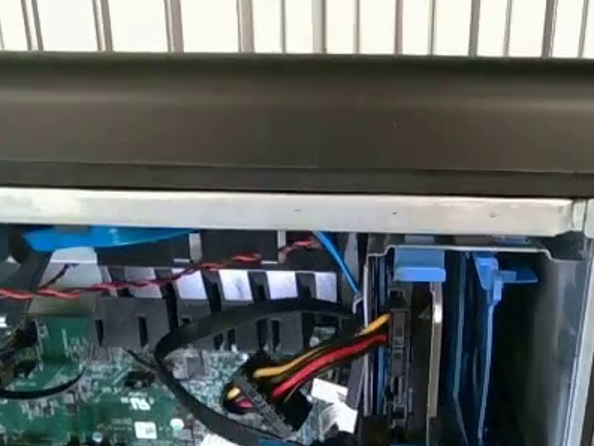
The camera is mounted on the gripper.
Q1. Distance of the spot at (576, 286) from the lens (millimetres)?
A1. 191 millimetres.

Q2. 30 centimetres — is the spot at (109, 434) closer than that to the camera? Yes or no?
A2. No.

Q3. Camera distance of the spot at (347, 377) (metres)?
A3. 0.28 metres.

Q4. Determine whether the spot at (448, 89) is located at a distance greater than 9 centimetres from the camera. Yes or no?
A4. Yes.

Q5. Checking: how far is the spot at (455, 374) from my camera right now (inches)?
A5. 9 inches.

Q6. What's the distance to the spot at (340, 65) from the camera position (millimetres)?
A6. 168 millimetres.

